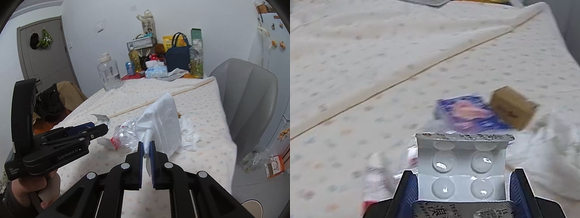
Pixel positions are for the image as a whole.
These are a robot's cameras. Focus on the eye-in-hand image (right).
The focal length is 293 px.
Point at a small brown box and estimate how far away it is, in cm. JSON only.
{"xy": [511, 108], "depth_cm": 30.7}
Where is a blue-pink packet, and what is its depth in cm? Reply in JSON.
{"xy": [469, 114], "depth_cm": 29.3}
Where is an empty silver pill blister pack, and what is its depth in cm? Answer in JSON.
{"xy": [462, 176], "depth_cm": 12.7}
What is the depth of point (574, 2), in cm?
68.2
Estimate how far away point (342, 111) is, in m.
0.298
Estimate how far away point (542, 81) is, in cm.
40.9
